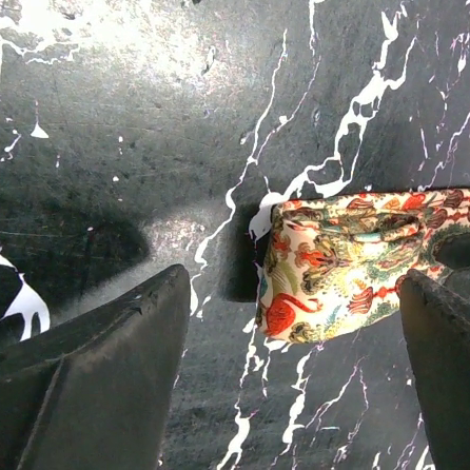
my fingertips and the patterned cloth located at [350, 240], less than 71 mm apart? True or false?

true

